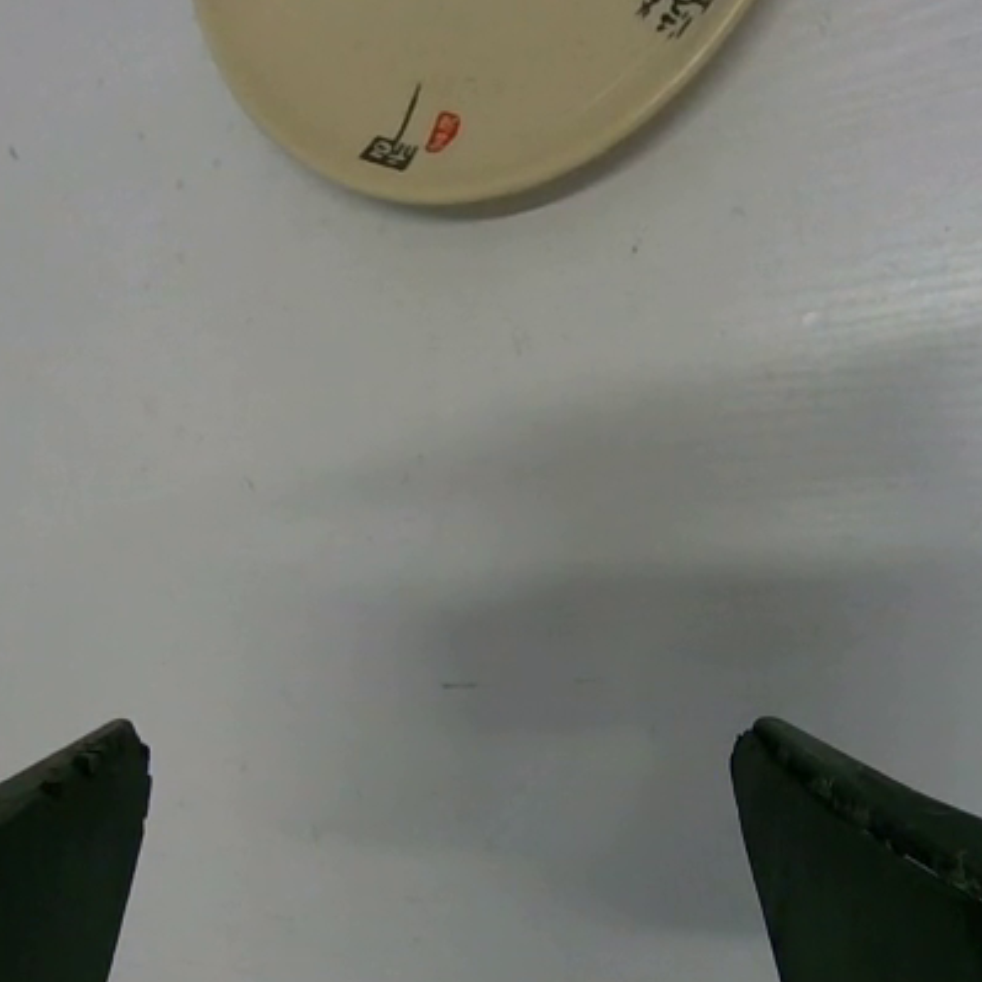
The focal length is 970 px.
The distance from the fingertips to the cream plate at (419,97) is 15.8 cm.
